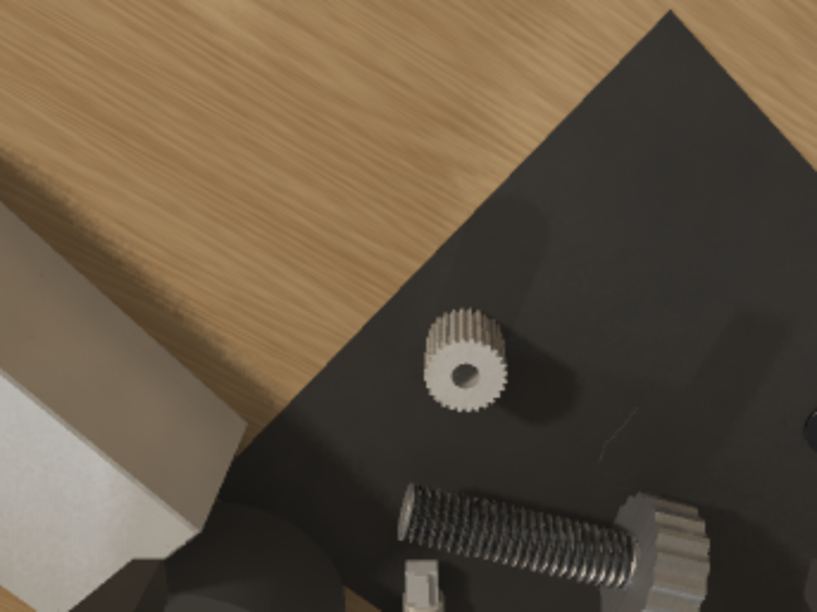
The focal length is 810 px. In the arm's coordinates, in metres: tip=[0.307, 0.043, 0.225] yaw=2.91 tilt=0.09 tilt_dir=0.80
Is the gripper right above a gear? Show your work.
Gear: pixel (465, 346)
Going straight down, the gripper lands at: (468, 226)
Error right in the picture ~ 0.000 m
Error up in the picture ~ -0.030 m
Picture right, in the arm's axes = (cos(yaw), sin(yaw)) = (cos(2.91), sin(2.91)) = (-0.973, 0.230)
Picture up, in the arm's axes = (-sin(yaw), cos(yaw)) = (-0.230, -0.973)
Move = error right * picture right + error up * picture up = 0.000 * (-0.973, 0.230) + (-0.030) * (-0.230, -0.973) = (0.007, 0.029) m
Target = tip + move = (0.307, 0.043) + (0.007, 0.029) = (0.314, 0.072) m
Length of the move = sqrt(0.007**2 + 0.029**2) = 0.030 m
Lined up (within 0.02 m)? 0.030 >= 0.02, so no
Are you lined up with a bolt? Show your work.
Bolt: pixel (630, 560)
Going straight down, the gripper lands at: (468, 226)
Error right in the picture ~ 0.056 m
Error up in the picture ~ -0.104 m
Picture right, in the arm's axes = (cos(yaw), sin(yaw)) = (cos(2.91), sin(2.91)) = (-0.973, 0.230)
Picture up, in the arm's axes = (-sin(yaw), cos(yaw)) = (-0.230, -0.973)
Move = error right * picture right + error up * picture up = 0.056 * (-0.973, 0.230) + (-0.104) * (-0.230, -0.973) = (-0.031, 0.114) m
Target = tip + move = (0.307, 0.043) + (-0.031, 0.114) = (0.276, 0.157) m
Length of the move = sqrt((-0.031)**2 + 0.114**2) = 0.118 m
Lined up (within 0.02 m)? 0.118 >= 0.02, so no
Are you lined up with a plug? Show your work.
Plug: pixel (425, 608)
Going straight down, the gripper lands at: (468, 226)
Error right in the picture ~ -0.010 m
Error up in the picture ~ -0.143 m
Picture right, in the arm's axes = (cos(yaw), sin(yaw)) = (cos(2.91), sin(2.91)) = (-0.973, 0.230)
Picture up, in the arm's axes = (-sin(yaw), cos(yaw)) = (-0.230, -0.973)
Move = error right * picture right + error up * picture up = -0.010 * (-0.973, 0.230) + (-0.143) * (-0.230, -0.973) = (0.043, 0.137) m
Target = tip + move = (0.307, 0.043) + (0.043, 0.137) = (0.350, 0.180) m
Length of the move = sqrt(0.043**2 + 0.137**2) = 0.144 m
Lined up (within 0.02 m)? 0.144 >= 0.02, so no
